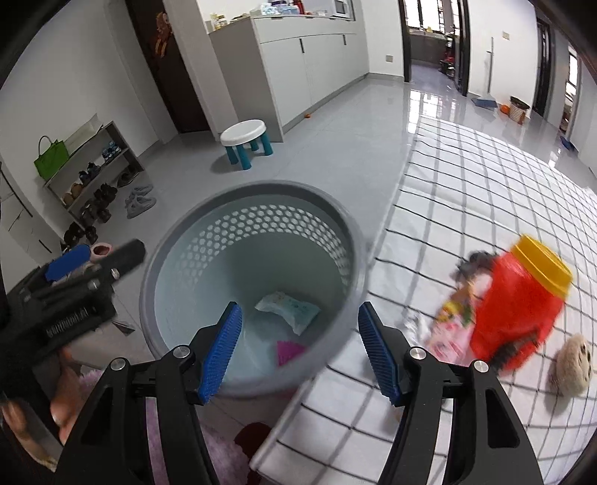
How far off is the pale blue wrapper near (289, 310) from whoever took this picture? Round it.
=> 42 centimeters
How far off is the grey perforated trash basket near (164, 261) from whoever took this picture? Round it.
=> 27 centimeters
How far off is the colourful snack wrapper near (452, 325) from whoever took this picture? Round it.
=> 15 centimeters
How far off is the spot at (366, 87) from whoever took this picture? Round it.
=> 189 centimeters
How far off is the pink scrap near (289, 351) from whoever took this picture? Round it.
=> 39 centimeters
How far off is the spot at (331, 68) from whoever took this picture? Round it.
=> 144 centimeters
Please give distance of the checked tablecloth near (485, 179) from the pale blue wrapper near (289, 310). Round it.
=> 42 centimeters
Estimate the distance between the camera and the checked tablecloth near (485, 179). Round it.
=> 27 centimeters
